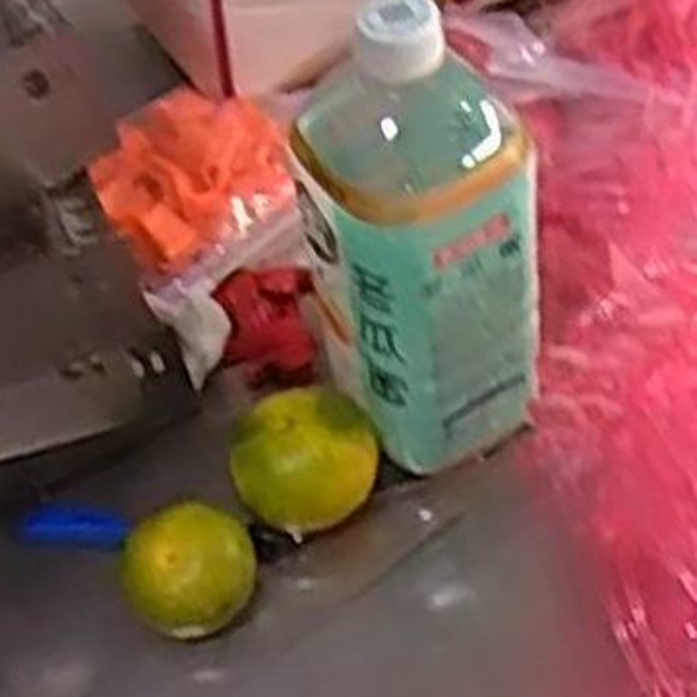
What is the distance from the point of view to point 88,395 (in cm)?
61.7

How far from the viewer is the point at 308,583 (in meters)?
0.68

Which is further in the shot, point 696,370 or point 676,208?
point 676,208

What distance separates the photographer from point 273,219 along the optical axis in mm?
736

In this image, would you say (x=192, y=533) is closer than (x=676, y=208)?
Yes

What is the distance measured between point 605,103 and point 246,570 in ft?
0.96

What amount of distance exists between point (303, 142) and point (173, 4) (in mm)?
272

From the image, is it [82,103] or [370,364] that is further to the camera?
[370,364]

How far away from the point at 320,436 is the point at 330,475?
0.66 inches

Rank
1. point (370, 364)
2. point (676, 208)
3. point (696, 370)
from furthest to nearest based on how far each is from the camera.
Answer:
1. point (676, 208)
2. point (370, 364)
3. point (696, 370)

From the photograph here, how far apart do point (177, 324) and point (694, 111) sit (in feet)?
0.86

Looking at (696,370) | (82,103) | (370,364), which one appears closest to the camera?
(696,370)

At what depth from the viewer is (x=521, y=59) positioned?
0.74 metres

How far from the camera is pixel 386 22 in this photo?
1.689 ft

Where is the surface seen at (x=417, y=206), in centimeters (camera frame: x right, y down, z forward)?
(2.5, -5.1, 53.7)

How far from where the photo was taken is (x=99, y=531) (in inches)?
26.20

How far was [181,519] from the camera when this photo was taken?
619 mm

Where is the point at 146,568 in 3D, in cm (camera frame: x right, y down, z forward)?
(-8.1, 8.8, 60.9)

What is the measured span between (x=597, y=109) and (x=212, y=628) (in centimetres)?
31.4

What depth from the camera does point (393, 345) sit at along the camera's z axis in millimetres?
593

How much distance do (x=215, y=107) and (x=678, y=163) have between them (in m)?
0.24

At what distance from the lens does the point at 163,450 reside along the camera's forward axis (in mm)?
715

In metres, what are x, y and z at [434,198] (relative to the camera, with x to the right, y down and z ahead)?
(0.031, -0.054, 0.539)
